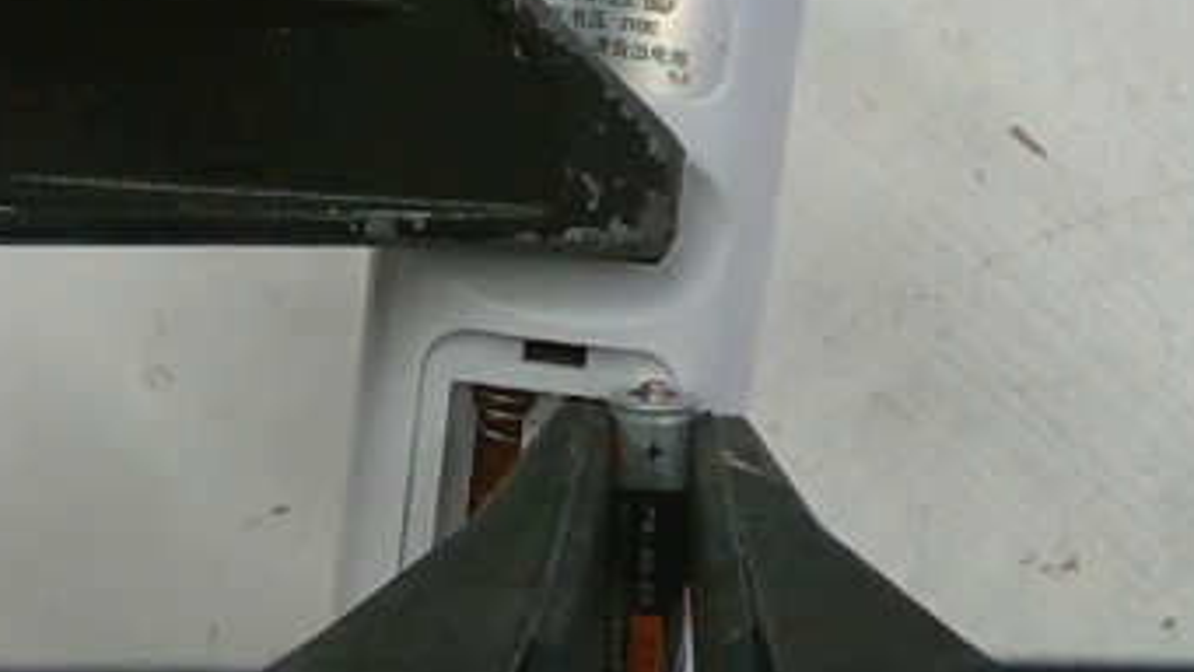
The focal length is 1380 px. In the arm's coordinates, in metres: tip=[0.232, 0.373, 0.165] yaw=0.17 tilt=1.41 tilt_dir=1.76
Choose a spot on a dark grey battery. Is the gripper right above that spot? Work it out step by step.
Dark grey battery: at (649, 628)
Going straight down, the gripper lands at: (648, 448)
Offset right in the image ≈ -0.001 m
Offset up in the image ≈ -0.017 m
Image right, in the arm's axes = (cos(yaw), sin(yaw)) = (cos(0.17), sin(0.17)) = (0.986, 0.169)
Image up, in the arm's axes = (-sin(yaw), cos(yaw)) = (-0.169, 0.986)
Move = offset right * image right + offset up * image up = -0.001 * (0.986, 0.169) + (-0.017) * (-0.169, 0.986) = (0.002, -0.017) m
New position = tip + move = (0.232, 0.373) + (0.002, -0.017) = (0.234, 0.356) m
Distance to move = sqrt(0.002^2 + (-0.017)^2) = 0.017 m
Lined up (within 0.02 m)? 0.017 < 0.02, so yes
